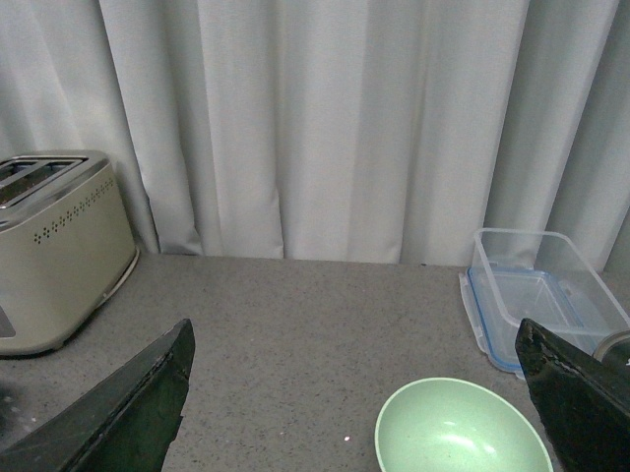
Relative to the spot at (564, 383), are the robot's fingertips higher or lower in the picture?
In the picture, the robot's fingertips appear higher than the spot at (564, 383).
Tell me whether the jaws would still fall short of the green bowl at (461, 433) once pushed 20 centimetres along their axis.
no
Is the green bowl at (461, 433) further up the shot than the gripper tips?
No.
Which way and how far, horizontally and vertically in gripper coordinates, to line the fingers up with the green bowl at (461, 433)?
Shift 129 millimetres right and 269 millimetres down.
